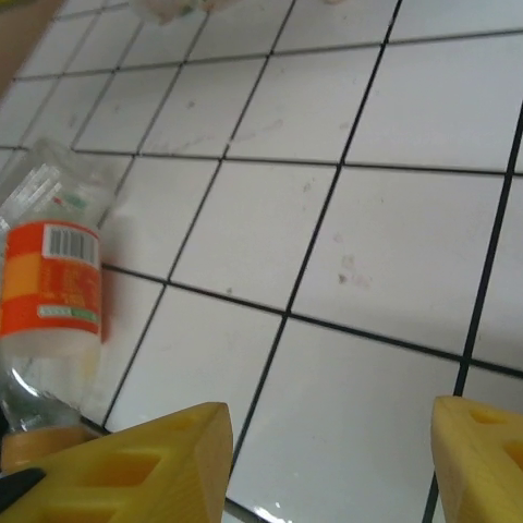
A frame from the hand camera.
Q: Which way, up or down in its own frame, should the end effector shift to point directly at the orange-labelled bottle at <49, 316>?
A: down
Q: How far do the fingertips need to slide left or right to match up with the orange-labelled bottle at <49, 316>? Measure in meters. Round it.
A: left 0.16
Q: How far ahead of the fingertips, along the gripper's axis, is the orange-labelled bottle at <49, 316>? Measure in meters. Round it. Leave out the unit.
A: 0.15
